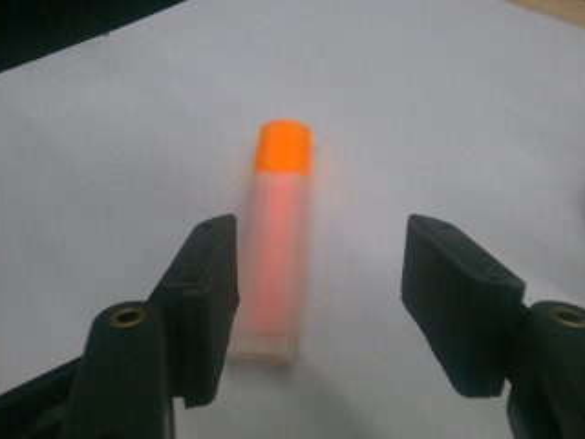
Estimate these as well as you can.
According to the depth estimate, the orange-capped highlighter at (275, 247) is 155 millimeters from the camera.
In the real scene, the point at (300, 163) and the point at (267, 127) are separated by 29 millimeters, point to point.
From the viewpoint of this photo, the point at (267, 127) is 196 millimeters away.
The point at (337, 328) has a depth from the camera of 150 millimeters.
